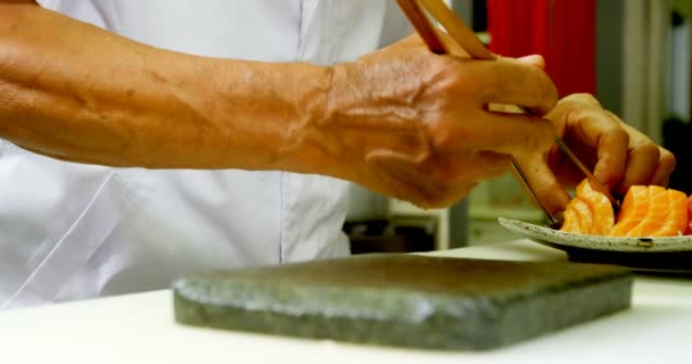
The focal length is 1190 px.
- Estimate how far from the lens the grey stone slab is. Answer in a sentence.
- The grey stone slab sits 548 millimeters from the camera.
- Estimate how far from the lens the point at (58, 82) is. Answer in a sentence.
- The point at (58, 82) sits 691 millimeters from the camera.
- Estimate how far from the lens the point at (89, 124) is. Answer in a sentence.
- The point at (89, 124) sits 693 millimeters from the camera.
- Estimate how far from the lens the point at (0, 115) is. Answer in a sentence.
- The point at (0, 115) sits 699 millimeters from the camera.
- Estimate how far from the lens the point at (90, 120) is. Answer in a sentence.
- The point at (90, 120) sits 692 millimeters from the camera.
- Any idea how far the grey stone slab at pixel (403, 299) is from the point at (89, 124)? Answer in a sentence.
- Measured in 3D, the distance from the grey stone slab at pixel (403, 299) to the point at (89, 124) is 245 millimeters.
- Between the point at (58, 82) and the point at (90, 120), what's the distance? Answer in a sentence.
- Between the point at (58, 82) and the point at (90, 120), the distance is 28 millimeters.
